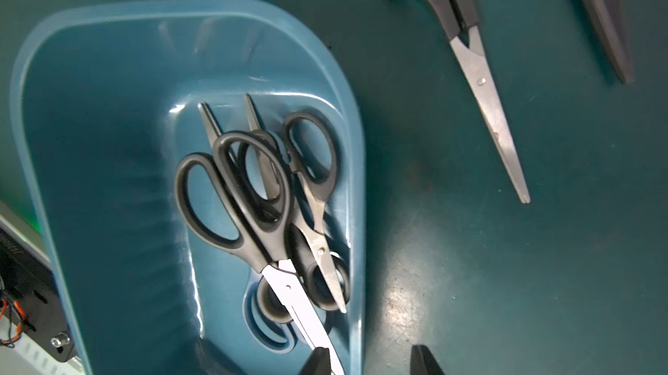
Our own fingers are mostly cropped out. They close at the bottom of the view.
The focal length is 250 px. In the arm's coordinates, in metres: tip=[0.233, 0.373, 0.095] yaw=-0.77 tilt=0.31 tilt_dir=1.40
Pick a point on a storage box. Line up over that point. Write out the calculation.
Storage box: at (92, 156)
Going straight down, the gripper lands at: (367, 335)
Error right in the image ≈ -0.156 m
Error up in the image ≈ 0.072 m
Image right, in the arm's axes = (cos(yaw), sin(yaw)) = (cos(-0.77), sin(-0.77)) = (0.718, -0.696)
Image up, in the arm's axes = (-sin(yaw), cos(yaw)) = (0.696, 0.718)
Move = error right * image right + error up * image up = -0.156 * (0.718, -0.696) + 0.072 * (0.696, 0.718) = (-0.062, 0.160) m
New position = tip + move = (0.233, 0.373) + (-0.062, 0.160) = (0.171, 0.533) m
Length of the move = sqrt((-0.062)^2 + 0.160^2) = 0.172 m
Lined up to begin with (within 0.02 m)? 0.172 >= 0.02, so no
